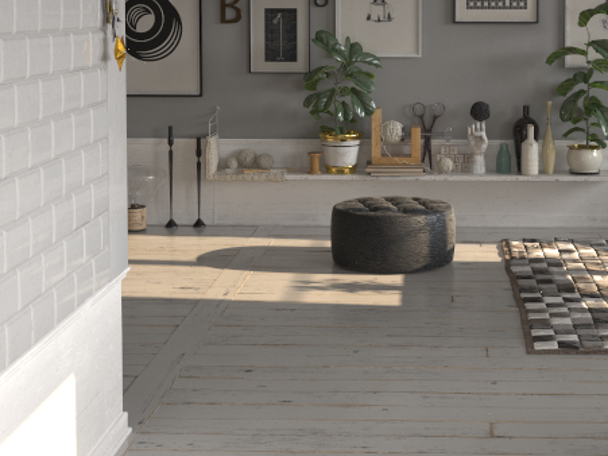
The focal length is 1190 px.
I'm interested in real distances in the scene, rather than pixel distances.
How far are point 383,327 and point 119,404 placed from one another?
67.5 inches

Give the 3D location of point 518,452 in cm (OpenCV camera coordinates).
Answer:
(73, 76, 414)

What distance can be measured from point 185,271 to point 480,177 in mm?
2120

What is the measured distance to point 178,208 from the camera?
842 cm

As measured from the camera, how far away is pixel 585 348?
5227 mm

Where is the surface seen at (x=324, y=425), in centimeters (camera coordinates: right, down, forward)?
(8, 71, 445)

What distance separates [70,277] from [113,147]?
58cm

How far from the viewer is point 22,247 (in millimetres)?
3219

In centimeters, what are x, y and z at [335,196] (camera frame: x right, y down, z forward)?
(22, -22, 828)

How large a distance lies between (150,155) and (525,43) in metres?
2.70

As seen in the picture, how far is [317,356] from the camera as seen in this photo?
207 inches

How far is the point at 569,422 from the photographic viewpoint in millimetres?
4402

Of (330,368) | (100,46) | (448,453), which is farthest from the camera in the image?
(330,368)

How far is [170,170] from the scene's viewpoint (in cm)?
824

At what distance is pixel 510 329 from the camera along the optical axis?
563 centimetres

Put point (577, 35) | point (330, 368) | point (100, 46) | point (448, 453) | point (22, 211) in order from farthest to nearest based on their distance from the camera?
1. point (577, 35)
2. point (330, 368)
3. point (448, 453)
4. point (100, 46)
5. point (22, 211)

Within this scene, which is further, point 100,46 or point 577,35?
point 577,35

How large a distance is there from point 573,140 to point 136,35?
10.1 ft

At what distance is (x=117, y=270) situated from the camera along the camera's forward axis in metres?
4.18

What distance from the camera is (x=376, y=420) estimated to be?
4485 millimetres

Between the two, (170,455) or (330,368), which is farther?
(330,368)

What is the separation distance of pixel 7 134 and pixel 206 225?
5.25 m

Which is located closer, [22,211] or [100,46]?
[22,211]
